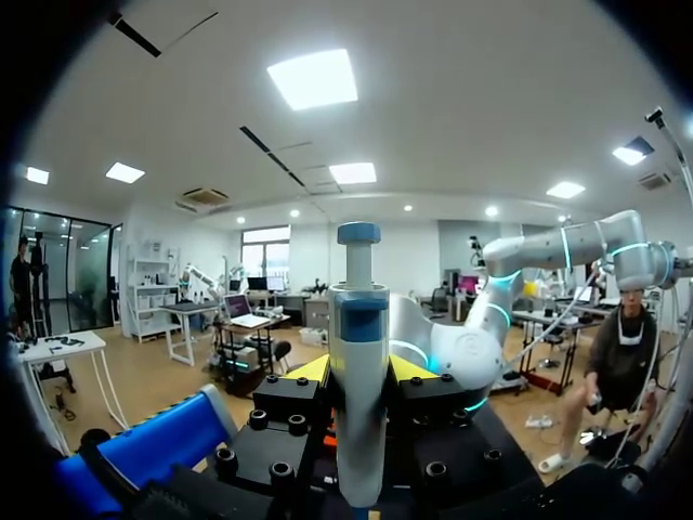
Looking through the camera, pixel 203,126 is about 1.52 m away.
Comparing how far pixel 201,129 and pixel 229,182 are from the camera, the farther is pixel 229,182.
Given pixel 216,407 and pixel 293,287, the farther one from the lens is pixel 293,287.
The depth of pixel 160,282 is 3.29 m.
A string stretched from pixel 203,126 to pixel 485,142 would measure 3.01 m.
